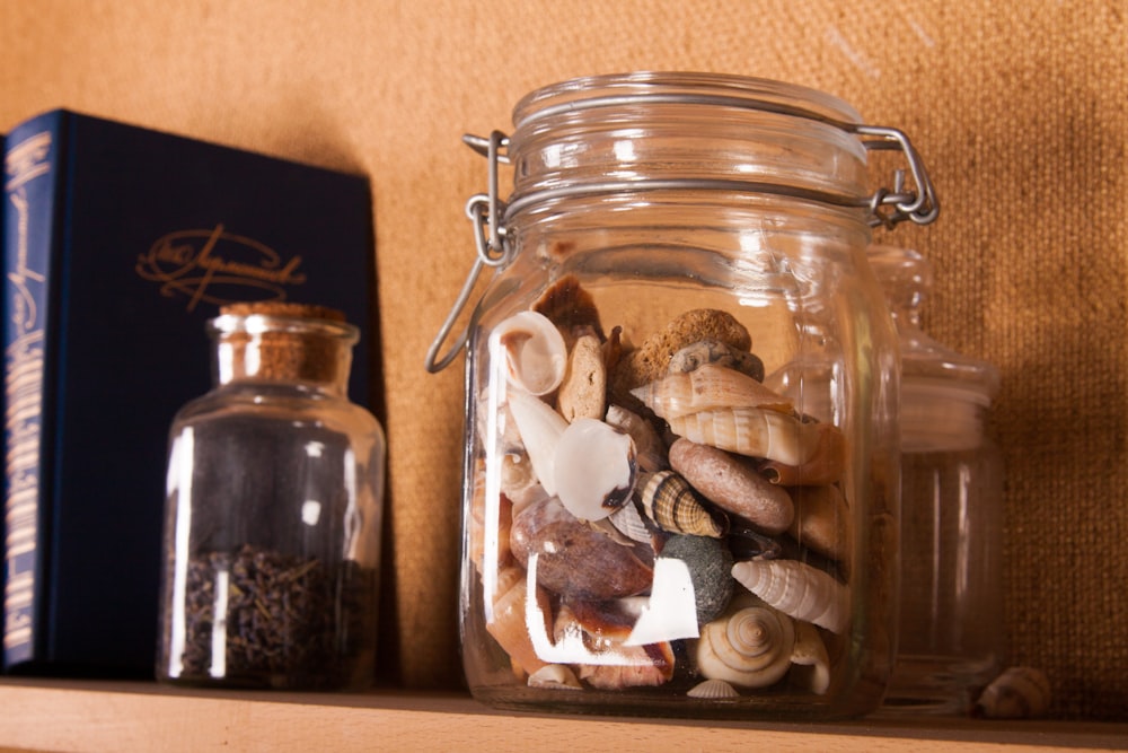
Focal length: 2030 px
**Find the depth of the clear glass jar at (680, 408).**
47.7 cm

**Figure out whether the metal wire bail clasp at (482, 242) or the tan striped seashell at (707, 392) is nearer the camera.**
the tan striped seashell

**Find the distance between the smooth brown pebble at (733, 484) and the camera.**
46.8 cm

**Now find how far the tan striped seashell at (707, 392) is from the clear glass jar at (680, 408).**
0.7 cm

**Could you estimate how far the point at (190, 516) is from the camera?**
64.7 cm

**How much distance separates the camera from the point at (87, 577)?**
69.0 cm

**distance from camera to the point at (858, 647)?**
50.0 cm

